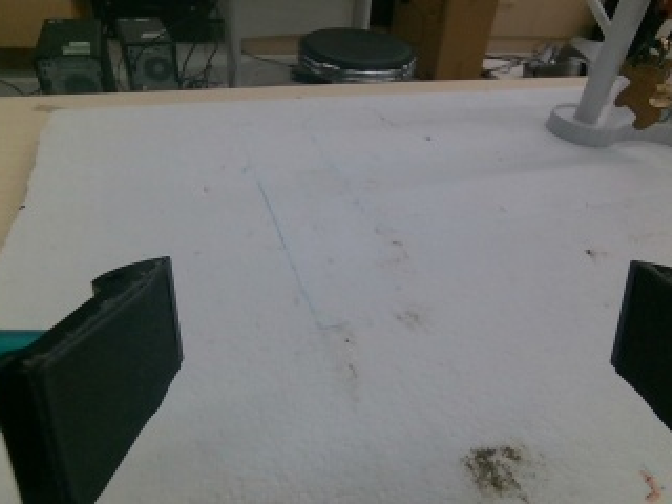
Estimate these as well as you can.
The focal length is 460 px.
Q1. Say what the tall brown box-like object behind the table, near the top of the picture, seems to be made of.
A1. Probably cardboard

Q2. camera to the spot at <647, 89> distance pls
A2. 0.343m, roughly.

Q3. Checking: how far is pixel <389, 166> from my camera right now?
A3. The depth is 0.320m.

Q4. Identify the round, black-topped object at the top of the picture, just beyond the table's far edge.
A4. It looks like a round stool with a black seat and a shiny rim.

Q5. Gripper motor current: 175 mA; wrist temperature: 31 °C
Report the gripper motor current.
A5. 175 mA

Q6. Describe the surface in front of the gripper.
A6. It is a table covered with a white, textured sheet that has some dirty marks on it.

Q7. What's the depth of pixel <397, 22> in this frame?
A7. I'd estimate 2.426m.

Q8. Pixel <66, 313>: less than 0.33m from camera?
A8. yes

